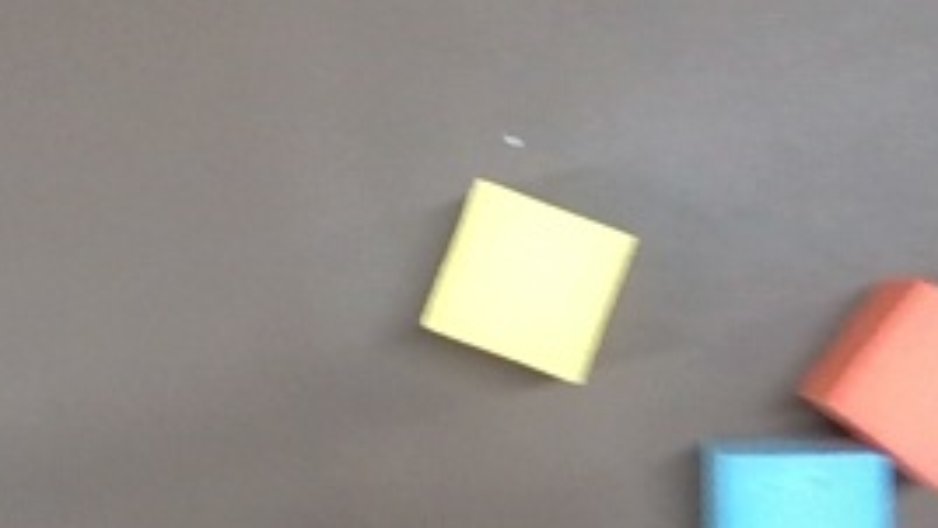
Question: After rotating the image a quarter turn to the left, would the light blue block near (792, 508) sit below or above the yellow cube near (530, 281)?
Answer: Above.

Question: If the image were rotated by two quarter turns, would the light blue block near (792, 508) sit on the right or left?
Answer: Left.

Question: To make the orange cube near (925, 382) bump the yellow cube near (530, 281) by a sideways shove, should the shove go rightward or leftward, as the camera sees it?
Answer: Leftward.

Question: Suppose a toy car drives from the orange cube near (925, 382) straight to the photo's left side. Does it have to cross the middle of the photo?
Answer: Yes.

